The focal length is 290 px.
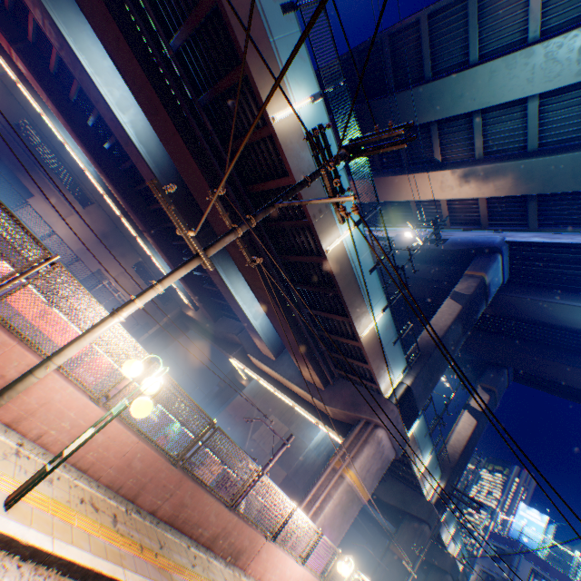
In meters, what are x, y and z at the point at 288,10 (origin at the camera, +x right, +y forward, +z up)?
(-0.07, 8.98, 8.66)

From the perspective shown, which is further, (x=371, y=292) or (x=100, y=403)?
(x=371, y=292)

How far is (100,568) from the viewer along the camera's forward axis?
414 centimetres

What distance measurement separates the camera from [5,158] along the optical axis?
34.4 m

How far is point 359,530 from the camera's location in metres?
67.8

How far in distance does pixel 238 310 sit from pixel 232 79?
14.6m

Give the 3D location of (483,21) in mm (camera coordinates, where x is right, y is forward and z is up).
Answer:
(10329, 15555, 14412)

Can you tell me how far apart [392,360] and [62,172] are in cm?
4666

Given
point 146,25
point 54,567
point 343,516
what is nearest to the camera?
point 54,567

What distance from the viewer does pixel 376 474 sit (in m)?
16.2

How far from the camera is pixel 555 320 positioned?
22547 mm

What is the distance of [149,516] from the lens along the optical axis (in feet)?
21.1

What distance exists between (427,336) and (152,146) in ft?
65.1

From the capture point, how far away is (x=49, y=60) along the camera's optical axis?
20.1m

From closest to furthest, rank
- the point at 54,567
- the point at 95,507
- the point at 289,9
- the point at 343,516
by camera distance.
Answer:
the point at 54,567 → the point at 95,507 → the point at 289,9 → the point at 343,516

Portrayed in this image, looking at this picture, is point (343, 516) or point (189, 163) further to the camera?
point (343, 516)

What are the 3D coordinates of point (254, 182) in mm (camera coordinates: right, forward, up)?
(-1521, 12320, 4601)

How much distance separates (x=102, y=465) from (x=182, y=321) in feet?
115

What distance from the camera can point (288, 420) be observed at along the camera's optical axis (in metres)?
30.2

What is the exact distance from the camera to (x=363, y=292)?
13.9 metres

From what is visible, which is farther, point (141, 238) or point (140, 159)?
point (141, 238)

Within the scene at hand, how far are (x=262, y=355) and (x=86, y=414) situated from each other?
18745mm

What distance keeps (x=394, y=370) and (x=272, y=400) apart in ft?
64.7
